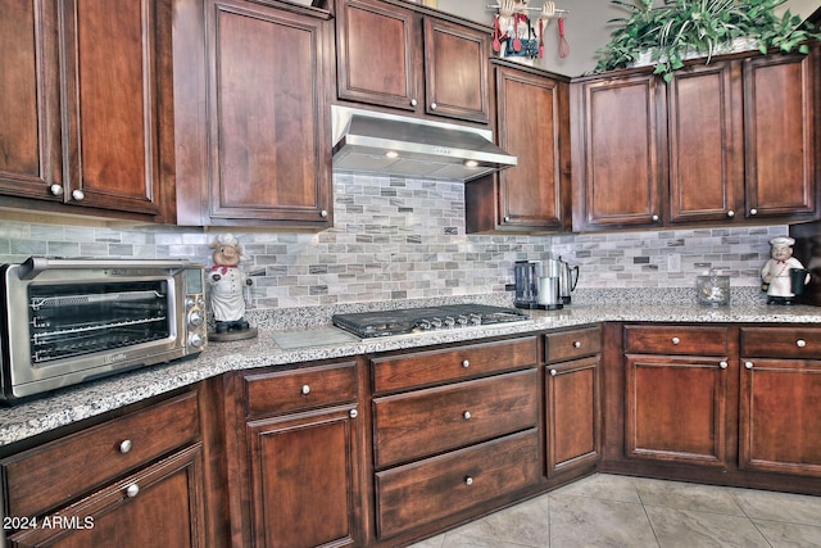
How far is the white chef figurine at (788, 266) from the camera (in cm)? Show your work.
Edge pixels: (785, 236), (785, 304)
True size ~ 39.9 cm
Size in the image = 304 - 236 = 68 px
Focal length ~ 420 px
Distance from the camera = focal length * true size / size in the image = 420 * 39.9 / 68 = 246.4 cm
